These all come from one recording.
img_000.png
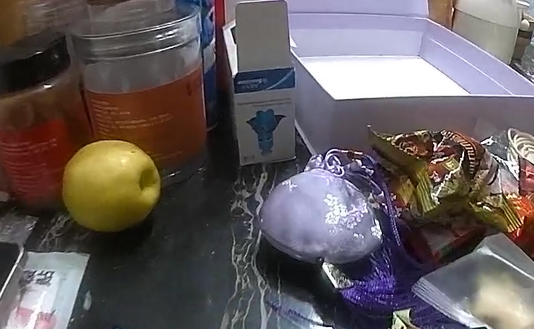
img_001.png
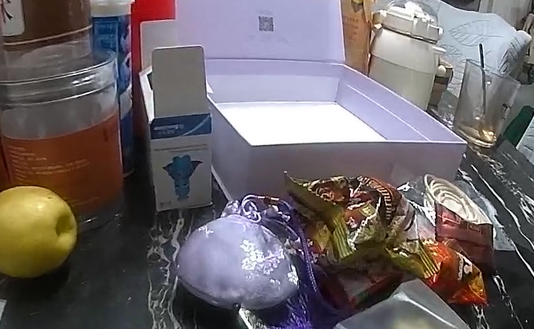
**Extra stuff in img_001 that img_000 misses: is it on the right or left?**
right

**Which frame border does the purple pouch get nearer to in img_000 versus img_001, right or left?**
right

